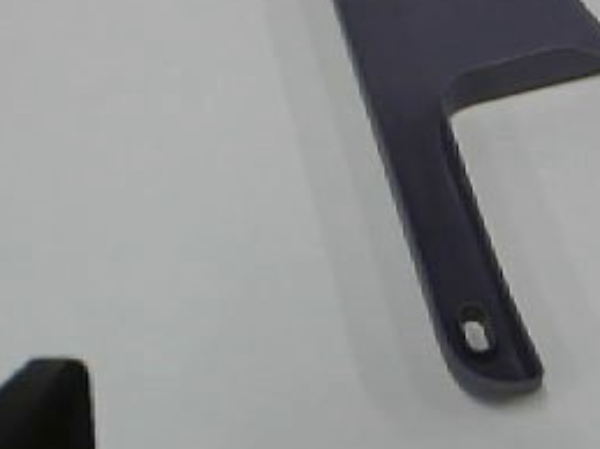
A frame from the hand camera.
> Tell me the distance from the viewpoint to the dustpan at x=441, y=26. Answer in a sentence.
Along the camera's viewing axis, the dustpan at x=441, y=26 is 51.2 centimeters out.
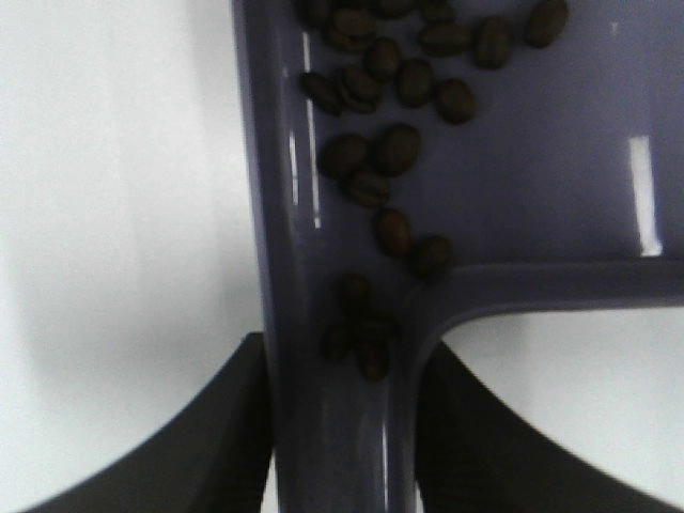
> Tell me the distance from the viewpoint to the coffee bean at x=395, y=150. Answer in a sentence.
Along the camera's viewing axis, the coffee bean at x=395, y=150 is 10.7 centimeters out.
